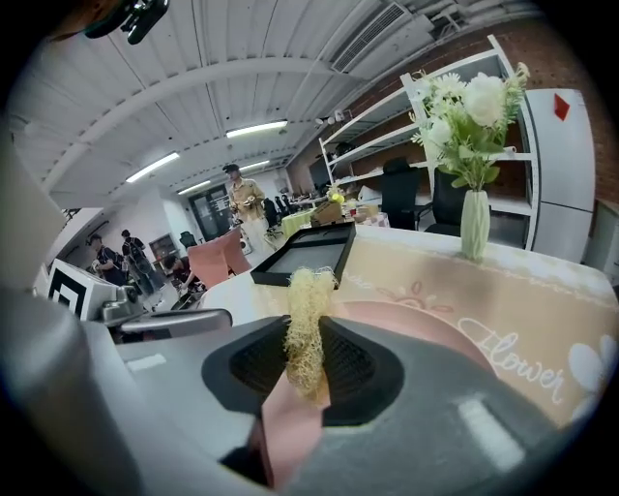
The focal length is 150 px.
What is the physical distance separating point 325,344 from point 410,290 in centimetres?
18.1

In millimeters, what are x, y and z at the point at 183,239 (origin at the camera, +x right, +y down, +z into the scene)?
(-3539, -111, 3476)

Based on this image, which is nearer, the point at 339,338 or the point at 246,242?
the point at 339,338

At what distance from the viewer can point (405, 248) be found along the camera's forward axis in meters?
0.307

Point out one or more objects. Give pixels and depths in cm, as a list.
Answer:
- scraggly yellow loofah sponge (309, 295): 11.3 cm
- pink plate (417, 326): 12.4 cm

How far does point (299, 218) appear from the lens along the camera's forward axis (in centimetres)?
187.3

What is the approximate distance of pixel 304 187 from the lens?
500.2 cm

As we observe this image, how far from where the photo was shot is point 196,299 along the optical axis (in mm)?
1920

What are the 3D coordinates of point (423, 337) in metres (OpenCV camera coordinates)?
(0.124, 0.100, 0.114)

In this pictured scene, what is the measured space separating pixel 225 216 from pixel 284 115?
12.257 feet

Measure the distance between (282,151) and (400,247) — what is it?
5561mm

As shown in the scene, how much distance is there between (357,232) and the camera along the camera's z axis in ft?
1.605

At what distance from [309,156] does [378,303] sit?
4.881m

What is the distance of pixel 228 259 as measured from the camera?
55.09 inches

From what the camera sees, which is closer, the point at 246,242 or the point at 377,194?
the point at 377,194

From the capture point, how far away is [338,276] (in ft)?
0.895

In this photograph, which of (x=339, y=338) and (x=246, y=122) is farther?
(x=246, y=122)

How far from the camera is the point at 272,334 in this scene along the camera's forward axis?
0.277 ft
